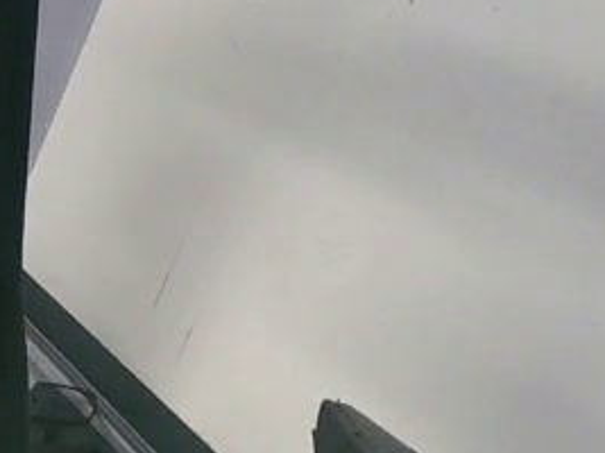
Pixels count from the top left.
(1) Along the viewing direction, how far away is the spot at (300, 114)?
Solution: From where the picture was taken, the spot at (300, 114) is about 520 millimeters away.
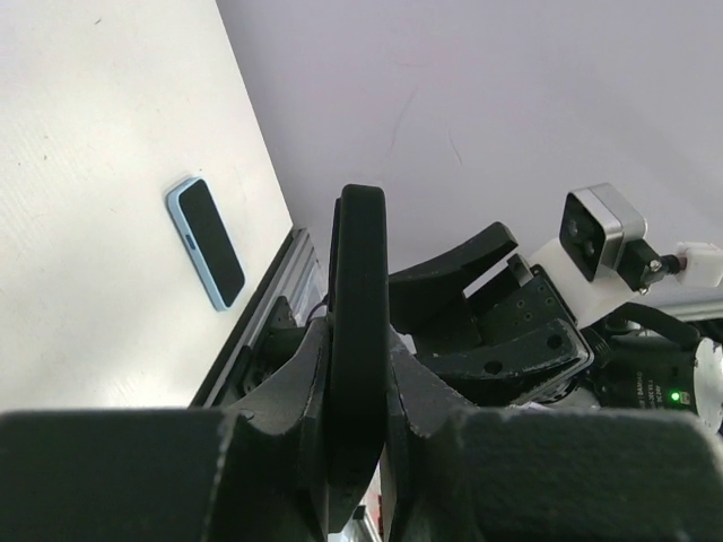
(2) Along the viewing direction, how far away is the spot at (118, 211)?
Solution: From where the picture was taken, the spot at (118, 211) is about 390 millimeters away.
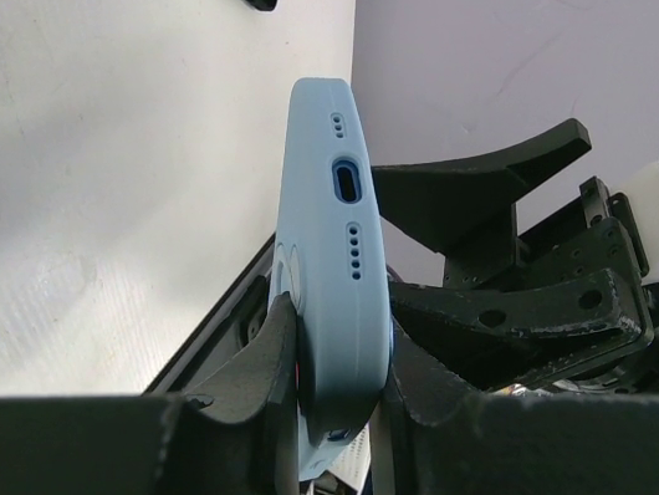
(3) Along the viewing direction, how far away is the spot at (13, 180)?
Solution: From where the picture was taken, the spot at (13, 180) is about 210 millimeters away.
